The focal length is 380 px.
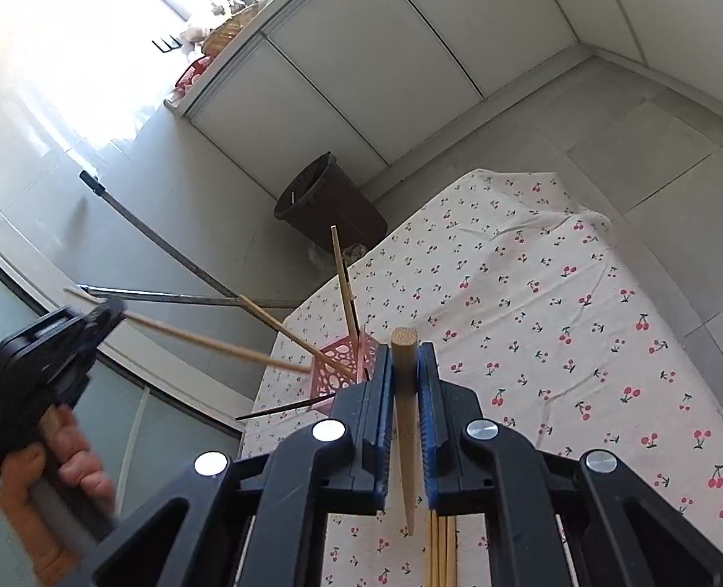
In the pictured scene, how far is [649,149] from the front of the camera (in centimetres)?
62.5

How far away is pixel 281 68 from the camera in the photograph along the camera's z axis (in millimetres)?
1029

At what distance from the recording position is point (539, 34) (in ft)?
2.982

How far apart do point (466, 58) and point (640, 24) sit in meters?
0.579

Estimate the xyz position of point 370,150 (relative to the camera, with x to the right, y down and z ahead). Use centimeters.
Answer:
(2.4, -48.7, 123.7)

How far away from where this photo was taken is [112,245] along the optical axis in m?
0.736

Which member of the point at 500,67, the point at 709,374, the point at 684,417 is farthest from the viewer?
the point at 500,67

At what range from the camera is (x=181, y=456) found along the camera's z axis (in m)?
0.554

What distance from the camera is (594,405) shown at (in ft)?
0.862

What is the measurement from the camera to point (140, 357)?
571 mm

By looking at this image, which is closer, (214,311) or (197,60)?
(214,311)

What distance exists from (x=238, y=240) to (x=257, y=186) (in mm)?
309

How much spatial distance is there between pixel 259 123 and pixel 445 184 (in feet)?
2.150

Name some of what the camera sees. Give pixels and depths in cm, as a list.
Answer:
- cherry-print tablecloth (567,338): 31.7 cm
- pink holder (342,360): 41.0 cm

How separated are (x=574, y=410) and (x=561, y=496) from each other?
0.875ft

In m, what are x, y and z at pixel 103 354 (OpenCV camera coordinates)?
(-0.428, 0.108, 0.518)

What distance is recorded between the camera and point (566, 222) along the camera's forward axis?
1.289 ft

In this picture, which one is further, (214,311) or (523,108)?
(523,108)
